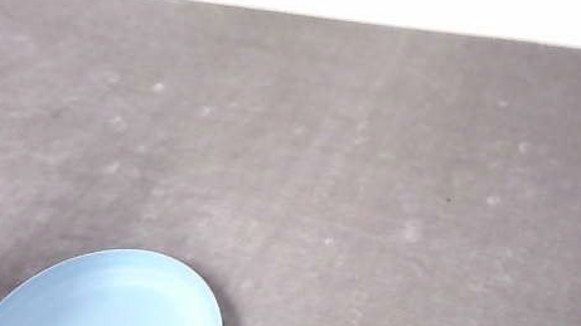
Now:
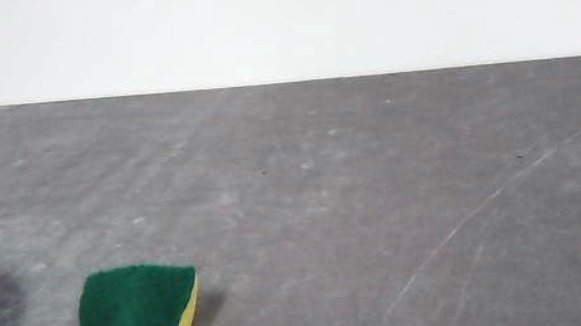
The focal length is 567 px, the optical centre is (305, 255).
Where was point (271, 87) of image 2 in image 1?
[458, 40]
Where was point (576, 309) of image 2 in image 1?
out of view
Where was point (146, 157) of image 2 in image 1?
[329, 139]
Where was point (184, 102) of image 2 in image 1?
[363, 45]
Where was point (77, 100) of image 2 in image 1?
[249, 7]
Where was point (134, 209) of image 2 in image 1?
[324, 223]
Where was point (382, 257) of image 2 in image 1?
out of view
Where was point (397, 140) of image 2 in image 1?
out of view
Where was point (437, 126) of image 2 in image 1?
out of view
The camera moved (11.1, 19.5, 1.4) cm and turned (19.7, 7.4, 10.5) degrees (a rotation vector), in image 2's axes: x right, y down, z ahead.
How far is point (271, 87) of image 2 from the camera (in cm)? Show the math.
In image 1: (458, 40)
Lens distortion: small
Without the rotation = (458, 40) rotated by (-19.7, -7.4, -10.5) degrees = (353, 231)
Disparity in y = 231 - 87 = 144 px
Pixels from centre = 231 - 255 = -24 px
Depth = (focal length × move down - pixels from centre × move ahead) / disparity = (567 × 19.5 - (-24) × 1.4) / 144 = (11056.5 - (-33.6)) / 144 = 11090.1 / 144 = 77.0 cm
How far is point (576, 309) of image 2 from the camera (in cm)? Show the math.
In image 1: out of view, so can't triangulate
Depth by eye ≈ 31.9 cm
